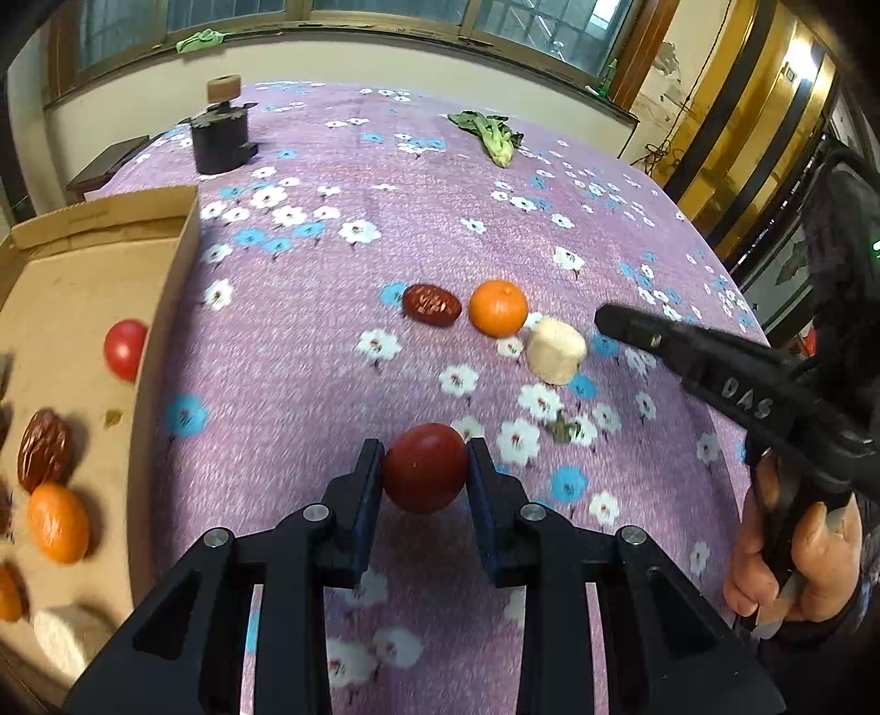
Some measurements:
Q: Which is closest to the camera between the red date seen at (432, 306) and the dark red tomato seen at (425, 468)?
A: dark red tomato
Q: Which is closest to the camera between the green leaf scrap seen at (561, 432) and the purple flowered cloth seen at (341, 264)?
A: green leaf scrap
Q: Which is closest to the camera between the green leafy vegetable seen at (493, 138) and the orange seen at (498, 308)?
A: orange
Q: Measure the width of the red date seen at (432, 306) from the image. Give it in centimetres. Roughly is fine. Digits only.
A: 2
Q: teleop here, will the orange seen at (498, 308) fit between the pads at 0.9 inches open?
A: no
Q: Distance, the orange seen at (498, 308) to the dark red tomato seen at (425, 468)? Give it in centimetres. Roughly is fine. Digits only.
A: 10
